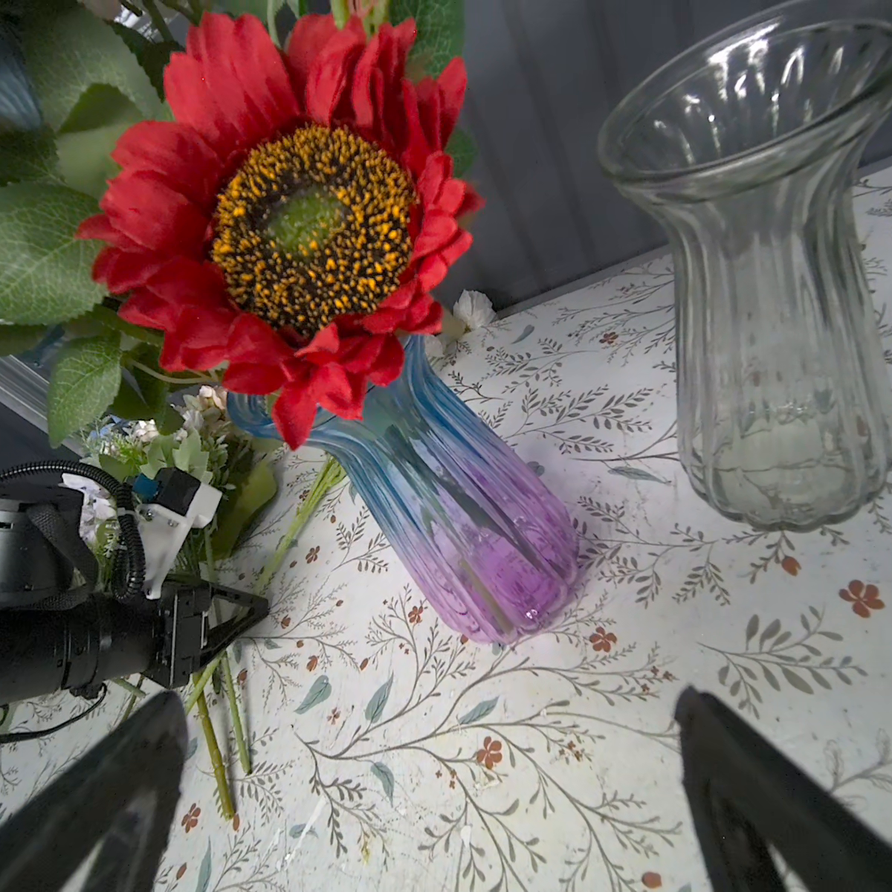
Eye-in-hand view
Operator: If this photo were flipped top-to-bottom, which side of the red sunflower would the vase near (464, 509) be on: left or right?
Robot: right
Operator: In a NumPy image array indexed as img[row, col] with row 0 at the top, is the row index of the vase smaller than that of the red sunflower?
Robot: no
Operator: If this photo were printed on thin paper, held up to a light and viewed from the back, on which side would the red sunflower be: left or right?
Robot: right
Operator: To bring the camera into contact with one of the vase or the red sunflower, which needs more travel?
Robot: the vase
